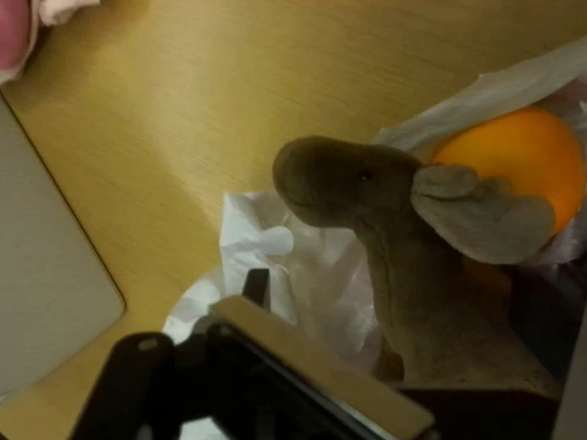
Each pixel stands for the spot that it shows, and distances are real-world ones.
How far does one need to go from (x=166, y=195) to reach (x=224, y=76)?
124 mm

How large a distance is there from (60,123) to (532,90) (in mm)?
422

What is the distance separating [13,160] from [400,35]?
38.9 cm

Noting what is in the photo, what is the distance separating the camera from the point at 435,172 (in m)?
0.186

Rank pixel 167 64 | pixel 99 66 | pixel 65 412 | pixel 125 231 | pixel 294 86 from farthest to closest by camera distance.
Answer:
pixel 65 412, pixel 125 231, pixel 99 66, pixel 167 64, pixel 294 86

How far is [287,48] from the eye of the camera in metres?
0.315

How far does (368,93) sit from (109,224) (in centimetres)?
29.6

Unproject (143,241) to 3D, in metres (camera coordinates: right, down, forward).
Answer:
(-0.145, 0.021, 0.437)

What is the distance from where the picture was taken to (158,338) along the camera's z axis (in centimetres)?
10.5

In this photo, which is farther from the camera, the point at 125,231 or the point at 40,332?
the point at 125,231

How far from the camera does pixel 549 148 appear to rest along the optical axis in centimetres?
20.4

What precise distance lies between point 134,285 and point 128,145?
14.3 cm

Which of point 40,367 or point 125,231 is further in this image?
point 125,231

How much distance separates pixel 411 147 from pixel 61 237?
0.366 meters

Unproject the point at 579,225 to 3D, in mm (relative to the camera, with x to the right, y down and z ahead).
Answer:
(157, 3, 242)

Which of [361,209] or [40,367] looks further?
[40,367]

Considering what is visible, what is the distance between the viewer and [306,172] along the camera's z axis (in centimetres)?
19.1

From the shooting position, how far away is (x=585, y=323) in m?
0.110

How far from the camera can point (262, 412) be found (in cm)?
9.7

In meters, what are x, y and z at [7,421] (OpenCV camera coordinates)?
(-0.424, 0.299, 0.677)

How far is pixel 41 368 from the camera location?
388 mm

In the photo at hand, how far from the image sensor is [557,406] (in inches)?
3.42

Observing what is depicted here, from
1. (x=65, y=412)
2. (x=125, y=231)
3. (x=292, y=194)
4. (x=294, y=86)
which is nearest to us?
(x=292, y=194)
